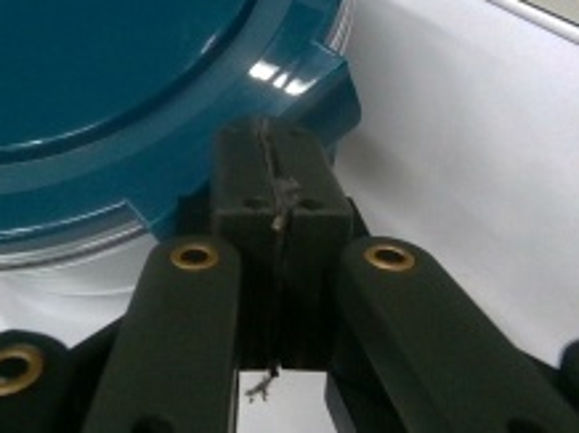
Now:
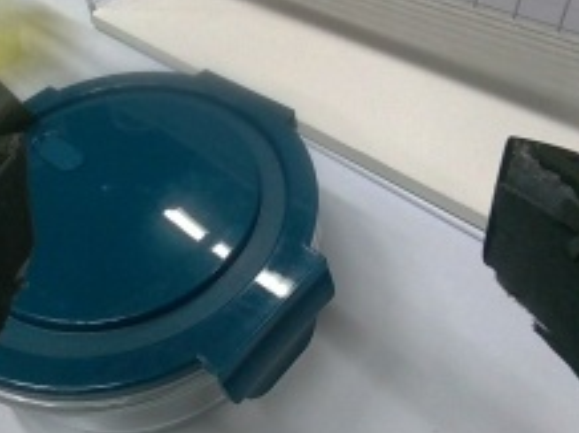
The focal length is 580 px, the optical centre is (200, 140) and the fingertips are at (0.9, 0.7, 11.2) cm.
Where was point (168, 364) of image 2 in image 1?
[97, 206]
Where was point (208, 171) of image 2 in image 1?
out of view
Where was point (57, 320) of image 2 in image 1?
out of view
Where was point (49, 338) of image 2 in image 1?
out of view
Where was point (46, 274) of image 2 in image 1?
out of view
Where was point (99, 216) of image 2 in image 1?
[41, 12]
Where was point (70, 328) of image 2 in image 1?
out of view
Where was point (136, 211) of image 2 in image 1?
[86, 3]
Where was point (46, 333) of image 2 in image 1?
out of view
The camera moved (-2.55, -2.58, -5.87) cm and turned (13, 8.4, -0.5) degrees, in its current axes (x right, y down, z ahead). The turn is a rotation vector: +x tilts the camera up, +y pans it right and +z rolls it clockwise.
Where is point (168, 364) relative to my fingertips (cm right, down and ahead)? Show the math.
Match in image 1: (97, 206)
Lens distortion: small
With the camera's turn undone = (97, 206) rotated by (-13, -8.4, 0.5) degrees = (-4, 350)
Parallax in x = -4 - 168 = -172 px
Pixels from centre = -4 - 200 = -204 px
Depth = (focal length · move right - pixels from centre · move ahead) / parallax = (580 · (-2.55) - (-204) · (-5.87)) / (-172) = (-1479 - 1197.48) / (-172) = -2676.48 / (-172) = 15.6 cm
Right of the camera = (x - centre x) · depth / focal length = (168 - 200) · 15.6 / 580 = -0.9 cm
Down from the camera = (y - centre y) · depth / focal length = (364 - 140) · 15.6 / 580 = 6.0 cm
Offset = (right, down, depth) - fingertips = (-0.9, 6.0, 15.6) - (0.9, 0.7, 11.2) = (-1.8, 5.3, 4.4) cm
Between the fingers? no
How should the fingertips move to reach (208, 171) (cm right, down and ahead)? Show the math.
Match in image 1: out of view, so can't triangulate
Estimated depth ≈ 20.7 cm
Right of the camera = (x - centre x) · depth / focal length = (208 - 200) · 20.7 / 580 = 0.3 cm
Down from the camera = (y - centre y) · depth / focal length = (171 - 140) · 20.7 / 580 = 1.1 cm
Offset = (right, down, depth) - fingertips = (0.3, 1.1, 20.7) - (0.9, 0.7, 11.2) = (-0.6, 0.4, 9.5) cm
Between the fingers? no
